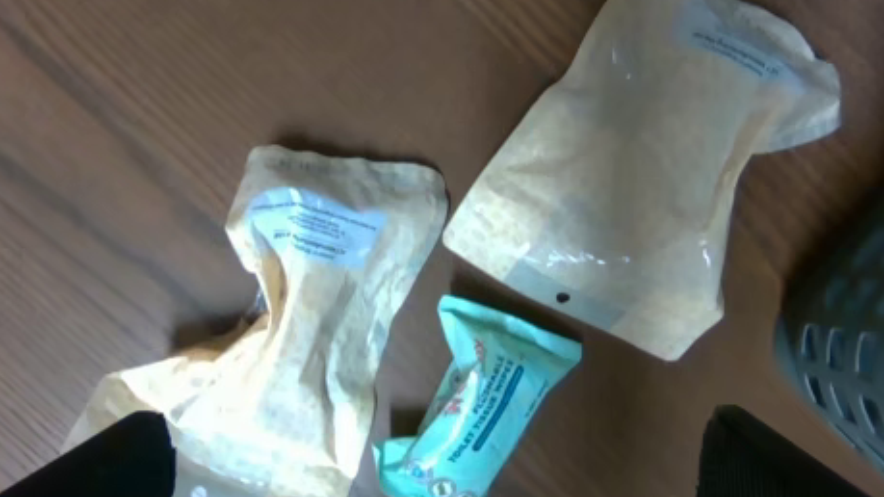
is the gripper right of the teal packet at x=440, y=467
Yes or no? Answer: no
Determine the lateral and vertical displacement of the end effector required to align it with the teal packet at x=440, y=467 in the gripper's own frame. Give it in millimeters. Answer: right by 22 millimeters, down by 183 millimeters
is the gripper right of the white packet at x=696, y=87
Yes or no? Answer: no
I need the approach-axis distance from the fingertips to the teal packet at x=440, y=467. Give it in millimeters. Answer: 166 millimeters
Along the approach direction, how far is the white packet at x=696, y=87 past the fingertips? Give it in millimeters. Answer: 255 millimeters
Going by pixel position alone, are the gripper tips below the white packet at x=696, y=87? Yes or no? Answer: yes
